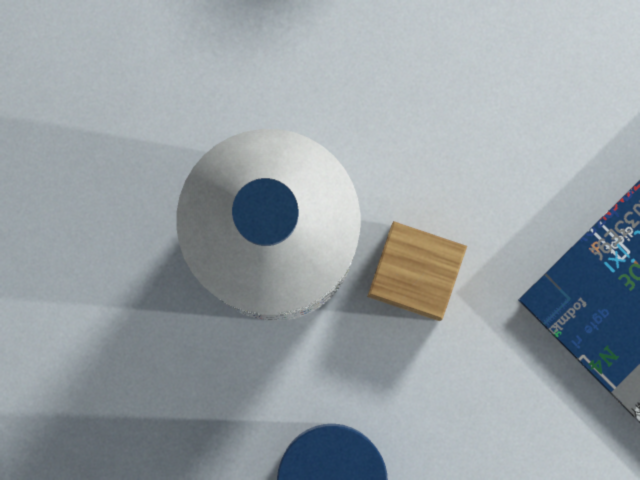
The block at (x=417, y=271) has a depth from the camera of 1.51 m.
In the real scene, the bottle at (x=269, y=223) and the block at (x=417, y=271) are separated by 0.28 m, point to point.
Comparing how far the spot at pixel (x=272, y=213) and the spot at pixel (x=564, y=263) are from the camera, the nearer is the spot at pixel (x=272, y=213).
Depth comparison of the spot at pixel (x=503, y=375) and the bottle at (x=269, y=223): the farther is the spot at pixel (x=503, y=375).
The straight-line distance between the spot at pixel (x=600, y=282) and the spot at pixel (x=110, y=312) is 0.27 m.
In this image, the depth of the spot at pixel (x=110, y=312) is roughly 1.55 m.
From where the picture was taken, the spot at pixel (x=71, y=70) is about 1.55 m away.
